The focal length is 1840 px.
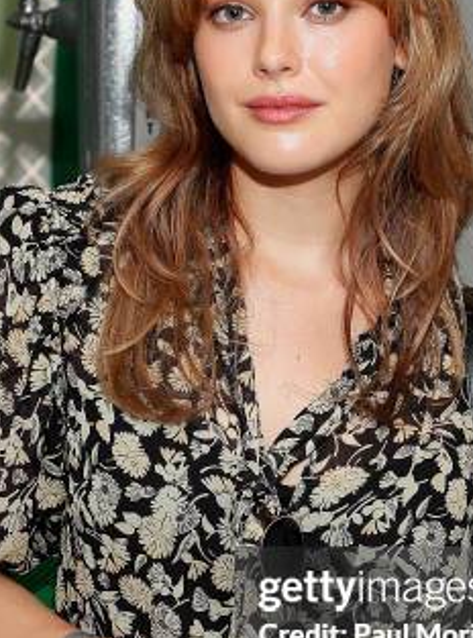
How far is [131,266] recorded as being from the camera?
4.40 ft

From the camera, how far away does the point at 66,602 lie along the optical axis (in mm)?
1356

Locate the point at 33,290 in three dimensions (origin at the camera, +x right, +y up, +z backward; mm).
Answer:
(-145, 20, -1319)

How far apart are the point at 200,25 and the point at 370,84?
0.13 meters

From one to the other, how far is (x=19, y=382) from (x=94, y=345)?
0.19 ft

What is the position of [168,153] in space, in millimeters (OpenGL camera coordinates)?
(-52, 125, -1402)

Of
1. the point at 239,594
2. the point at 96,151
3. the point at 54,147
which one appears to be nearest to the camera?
the point at 239,594

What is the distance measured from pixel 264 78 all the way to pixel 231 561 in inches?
13.3

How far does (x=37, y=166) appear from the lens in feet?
9.72

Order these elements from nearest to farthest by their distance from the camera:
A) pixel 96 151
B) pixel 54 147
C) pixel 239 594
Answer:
1. pixel 239 594
2. pixel 96 151
3. pixel 54 147

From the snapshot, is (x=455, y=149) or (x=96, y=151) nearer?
(x=455, y=149)

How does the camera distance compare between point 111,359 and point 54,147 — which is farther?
point 54,147

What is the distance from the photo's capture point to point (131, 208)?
1366 mm

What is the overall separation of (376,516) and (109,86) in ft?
2.60

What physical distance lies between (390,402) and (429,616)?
164 mm

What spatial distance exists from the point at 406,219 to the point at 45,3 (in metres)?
1.71

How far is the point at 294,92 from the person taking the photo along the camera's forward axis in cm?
129

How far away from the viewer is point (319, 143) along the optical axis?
1.31 metres

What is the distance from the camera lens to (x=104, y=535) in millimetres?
1289

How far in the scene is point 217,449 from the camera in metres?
1.29

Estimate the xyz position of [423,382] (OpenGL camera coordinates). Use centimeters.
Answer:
(14, -5, -135)

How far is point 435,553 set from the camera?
132 cm

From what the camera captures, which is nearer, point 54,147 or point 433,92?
point 433,92
